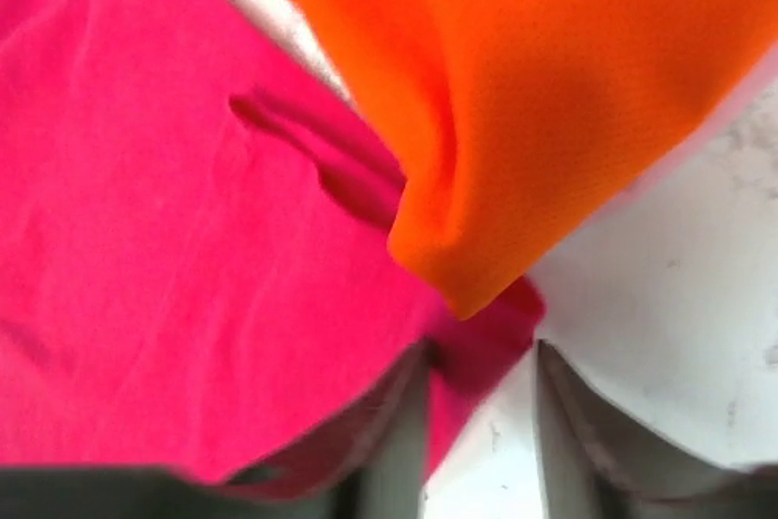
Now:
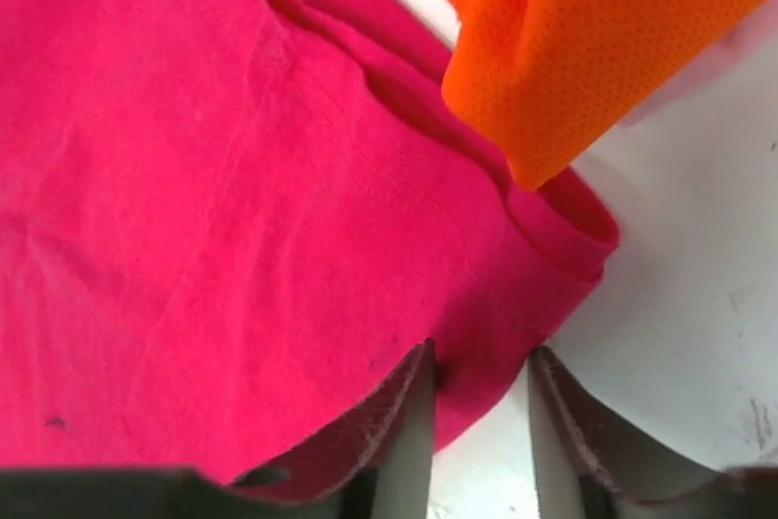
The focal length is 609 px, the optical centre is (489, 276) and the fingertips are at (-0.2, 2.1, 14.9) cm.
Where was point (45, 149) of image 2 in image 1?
[1, 232]
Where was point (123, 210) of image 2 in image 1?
[80, 290]
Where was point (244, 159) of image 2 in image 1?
[206, 243]
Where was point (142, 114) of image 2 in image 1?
[102, 197]
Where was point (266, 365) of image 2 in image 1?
[225, 440]
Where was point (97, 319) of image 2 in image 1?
[46, 399]
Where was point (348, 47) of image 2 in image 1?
[305, 147]
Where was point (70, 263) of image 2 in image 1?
[20, 344]
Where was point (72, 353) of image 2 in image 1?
[17, 434]
